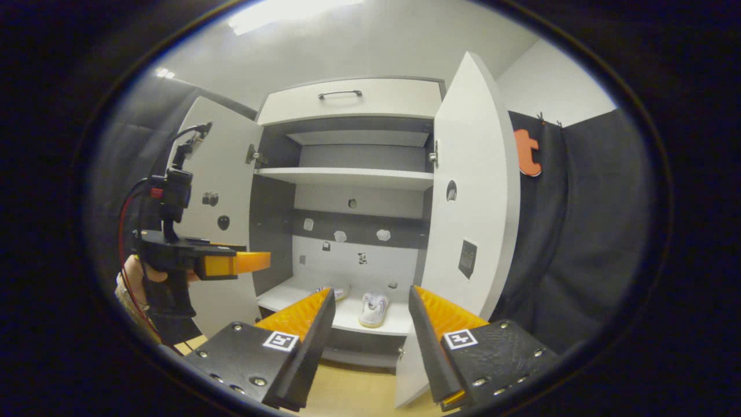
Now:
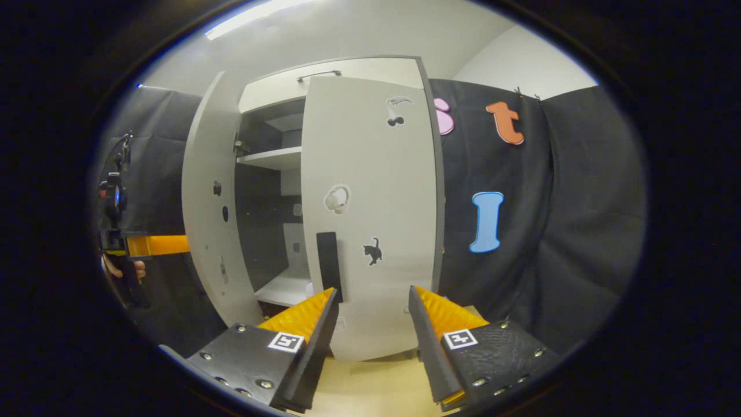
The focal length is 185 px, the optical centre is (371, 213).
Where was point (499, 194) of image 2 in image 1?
hidden
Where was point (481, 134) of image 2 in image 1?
hidden
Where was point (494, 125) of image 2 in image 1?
hidden
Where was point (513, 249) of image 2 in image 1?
[517, 280]
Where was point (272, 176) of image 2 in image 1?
[287, 190]
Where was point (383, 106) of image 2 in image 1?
moved
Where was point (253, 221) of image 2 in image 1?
[264, 231]
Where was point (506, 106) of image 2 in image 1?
[527, 134]
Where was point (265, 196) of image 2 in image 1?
[278, 208]
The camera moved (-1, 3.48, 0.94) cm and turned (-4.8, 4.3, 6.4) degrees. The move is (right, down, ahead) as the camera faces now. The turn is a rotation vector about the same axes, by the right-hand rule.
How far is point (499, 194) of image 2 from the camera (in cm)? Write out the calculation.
In image 1: hidden, so can't triangulate
Depth ≈ 64.7 cm
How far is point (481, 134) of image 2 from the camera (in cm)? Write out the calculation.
In image 1: hidden, so can't triangulate
Depth ≈ 62.5 cm
